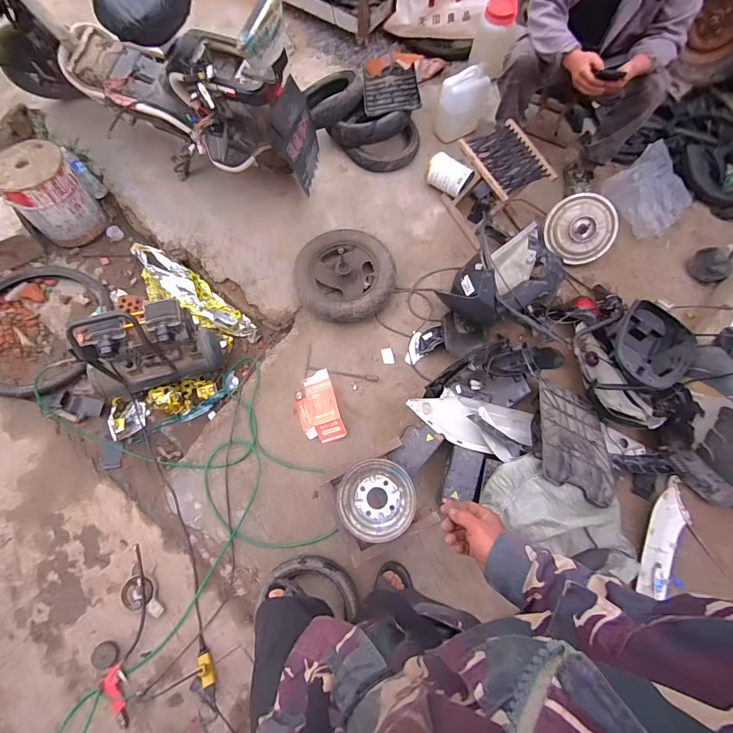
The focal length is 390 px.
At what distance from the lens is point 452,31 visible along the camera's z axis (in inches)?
76.55

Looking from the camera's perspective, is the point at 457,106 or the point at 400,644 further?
the point at 457,106

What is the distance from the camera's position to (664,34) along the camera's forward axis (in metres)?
1.321

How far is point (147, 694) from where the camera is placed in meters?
1.180

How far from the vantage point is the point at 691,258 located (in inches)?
66.38

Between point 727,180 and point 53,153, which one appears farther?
point 727,180

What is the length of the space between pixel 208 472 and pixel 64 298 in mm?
1050

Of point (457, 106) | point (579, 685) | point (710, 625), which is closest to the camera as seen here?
point (579, 685)

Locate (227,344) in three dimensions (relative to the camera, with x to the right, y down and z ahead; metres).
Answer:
(-0.594, -0.092, 1.668)

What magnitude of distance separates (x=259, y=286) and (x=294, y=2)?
1.514 m

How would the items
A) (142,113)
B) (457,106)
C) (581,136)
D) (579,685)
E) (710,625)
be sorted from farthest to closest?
(581,136) > (457,106) > (142,113) > (710,625) > (579,685)

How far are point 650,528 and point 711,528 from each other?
0.216 m

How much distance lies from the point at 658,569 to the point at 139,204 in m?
2.360

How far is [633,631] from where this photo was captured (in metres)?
0.270

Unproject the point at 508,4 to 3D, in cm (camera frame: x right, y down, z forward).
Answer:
(64.3, -164.2, 176.6)

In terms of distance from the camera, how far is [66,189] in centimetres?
159.9

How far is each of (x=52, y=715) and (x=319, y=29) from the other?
9.864 ft

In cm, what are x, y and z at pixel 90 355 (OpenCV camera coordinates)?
(-87.9, -3.5, 123.8)

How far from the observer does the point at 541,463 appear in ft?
3.737

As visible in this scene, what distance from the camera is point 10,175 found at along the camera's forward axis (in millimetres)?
1505

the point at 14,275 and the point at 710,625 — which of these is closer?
the point at 710,625

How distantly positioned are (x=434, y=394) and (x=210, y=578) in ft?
3.242

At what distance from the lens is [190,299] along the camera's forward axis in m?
1.718
